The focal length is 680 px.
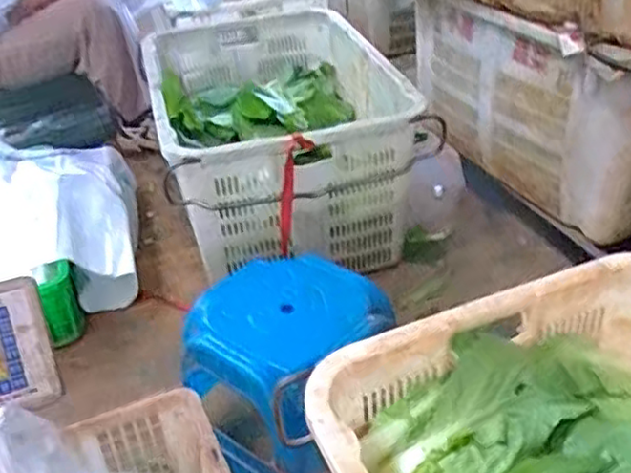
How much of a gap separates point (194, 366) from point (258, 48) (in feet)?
2.878

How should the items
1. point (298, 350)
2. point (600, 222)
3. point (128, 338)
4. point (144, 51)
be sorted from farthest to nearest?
point (144, 51) → point (128, 338) → point (600, 222) → point (298, 350)

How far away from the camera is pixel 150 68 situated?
1613 mm

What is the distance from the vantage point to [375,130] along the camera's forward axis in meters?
1.138

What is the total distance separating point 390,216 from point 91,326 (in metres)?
0.616

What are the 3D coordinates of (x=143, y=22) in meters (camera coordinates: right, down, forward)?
(-0.479, -0.596, 1.905)

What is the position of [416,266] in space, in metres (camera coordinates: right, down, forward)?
(0.200, 0.059, 1.355)

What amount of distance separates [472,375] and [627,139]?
573 millimetres

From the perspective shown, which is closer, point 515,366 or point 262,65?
point 515,366

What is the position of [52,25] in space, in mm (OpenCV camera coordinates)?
(-604, -483, 1564)

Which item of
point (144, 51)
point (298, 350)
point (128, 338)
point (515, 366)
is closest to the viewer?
point (515, 366)

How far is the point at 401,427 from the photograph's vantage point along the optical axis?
0.724m

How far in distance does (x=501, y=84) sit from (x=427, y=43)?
0.889 ft

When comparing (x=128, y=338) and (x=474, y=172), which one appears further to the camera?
(x=474, y=172)

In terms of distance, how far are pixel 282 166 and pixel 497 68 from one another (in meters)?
0.427

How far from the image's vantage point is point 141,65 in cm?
162.8

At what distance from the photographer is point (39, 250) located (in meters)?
1.389

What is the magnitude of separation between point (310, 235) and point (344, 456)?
2.210 ft

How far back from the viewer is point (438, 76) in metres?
1.458

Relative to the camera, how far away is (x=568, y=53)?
3.382 feet

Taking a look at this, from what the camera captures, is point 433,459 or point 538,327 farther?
point 538,327

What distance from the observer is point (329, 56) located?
5.504ft

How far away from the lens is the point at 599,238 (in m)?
1.166
